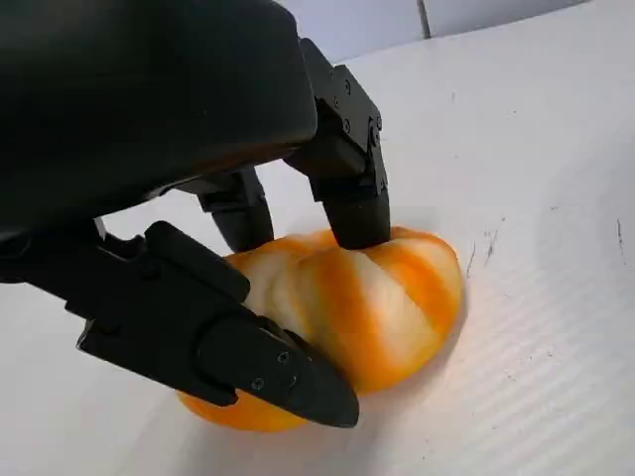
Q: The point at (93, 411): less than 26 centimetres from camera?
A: Yes.
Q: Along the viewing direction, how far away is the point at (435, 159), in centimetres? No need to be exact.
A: About 25 centimetres.
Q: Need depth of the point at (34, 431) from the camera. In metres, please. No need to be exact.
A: About 0.19 metres.
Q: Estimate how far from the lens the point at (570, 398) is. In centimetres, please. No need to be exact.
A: About 12 centimetres.
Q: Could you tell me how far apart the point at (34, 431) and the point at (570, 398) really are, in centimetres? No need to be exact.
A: About 24 centimetres.
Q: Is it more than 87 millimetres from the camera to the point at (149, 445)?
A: Yes.
